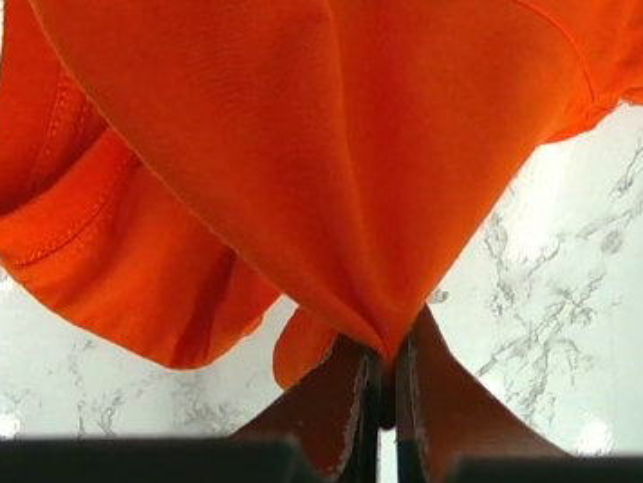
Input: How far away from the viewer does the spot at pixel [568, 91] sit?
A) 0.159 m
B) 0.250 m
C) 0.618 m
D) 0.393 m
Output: B
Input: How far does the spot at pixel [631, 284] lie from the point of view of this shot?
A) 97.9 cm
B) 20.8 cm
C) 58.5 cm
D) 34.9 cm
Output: D
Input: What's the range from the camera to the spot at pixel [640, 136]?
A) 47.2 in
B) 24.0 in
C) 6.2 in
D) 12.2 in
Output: D
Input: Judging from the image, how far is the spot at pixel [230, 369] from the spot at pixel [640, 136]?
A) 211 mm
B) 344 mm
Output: A
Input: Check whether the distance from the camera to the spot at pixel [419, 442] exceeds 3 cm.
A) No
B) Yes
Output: B
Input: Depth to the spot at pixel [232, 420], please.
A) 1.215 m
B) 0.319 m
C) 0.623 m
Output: B
